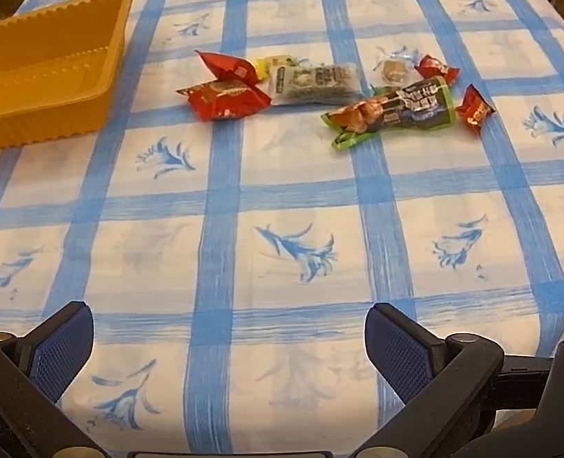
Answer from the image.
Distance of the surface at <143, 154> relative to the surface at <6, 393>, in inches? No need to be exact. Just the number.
16
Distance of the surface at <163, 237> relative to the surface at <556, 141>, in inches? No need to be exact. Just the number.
14
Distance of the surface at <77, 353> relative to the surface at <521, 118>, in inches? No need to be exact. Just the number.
17
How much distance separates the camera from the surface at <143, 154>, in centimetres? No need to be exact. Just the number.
45
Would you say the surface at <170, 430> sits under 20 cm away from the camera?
no
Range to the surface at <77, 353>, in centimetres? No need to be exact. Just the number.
12
